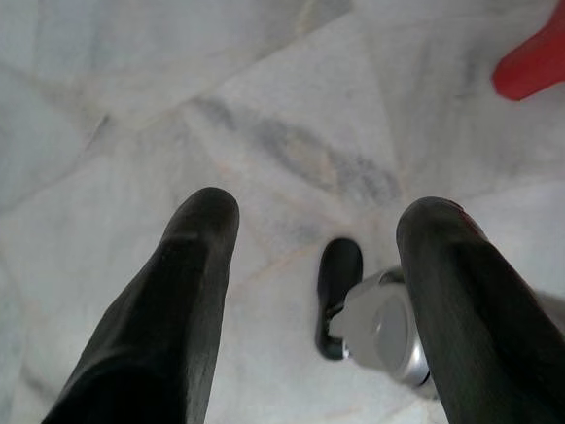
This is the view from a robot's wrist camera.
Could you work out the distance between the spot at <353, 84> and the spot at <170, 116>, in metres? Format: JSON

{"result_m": 0.323}

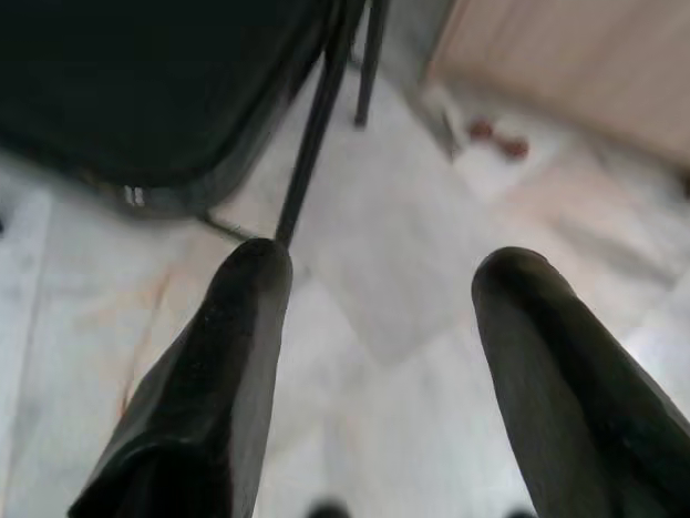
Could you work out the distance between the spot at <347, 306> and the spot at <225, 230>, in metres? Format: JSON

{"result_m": 0.247}

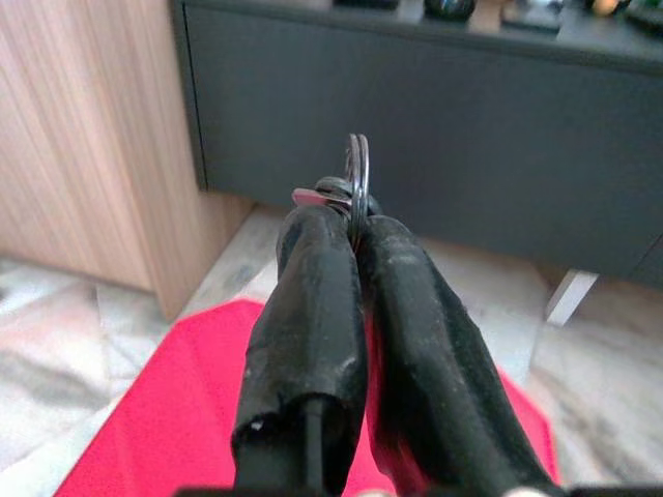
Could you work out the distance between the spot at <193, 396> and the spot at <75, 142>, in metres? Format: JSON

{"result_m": 0.511}

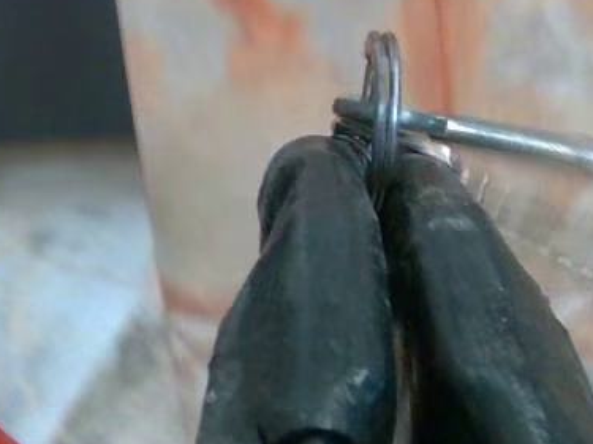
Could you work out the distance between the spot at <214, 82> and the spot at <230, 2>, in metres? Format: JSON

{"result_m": 0.033}

